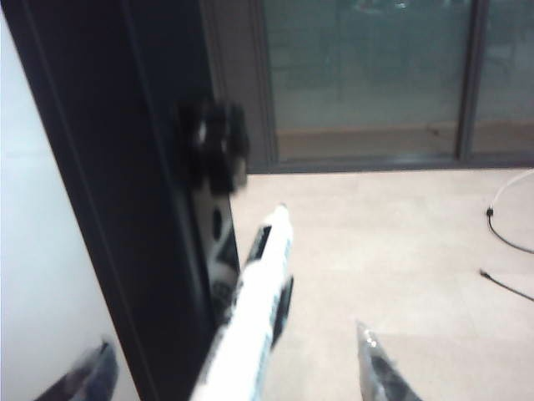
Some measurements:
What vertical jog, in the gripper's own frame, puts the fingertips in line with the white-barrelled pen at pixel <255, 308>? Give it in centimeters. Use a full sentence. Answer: Seen from the wrist camera, the white-barrelled pen at pixel <255, 308> sits off the gripper axis vertically, at 0.2 cm up.
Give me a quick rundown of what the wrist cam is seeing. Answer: A white pen or marker with dark markings is close to the camera, beside a tall dark panel with a black fitting on it. Behind it is a pale floor with cable ends on the right, and dark-framed glass panels at the back. Gripper tips show along the bottom edge, and the image is a bit blurry.
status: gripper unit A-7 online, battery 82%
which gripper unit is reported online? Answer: A-7
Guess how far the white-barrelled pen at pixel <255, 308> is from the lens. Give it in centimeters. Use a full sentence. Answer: The distance from the camera to the white-barrelled pen at pixel <255, 308> comes out to 10.4 cm.
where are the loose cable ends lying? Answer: On the pale floor, at the right
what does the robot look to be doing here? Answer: Probably handling a white pen or marker
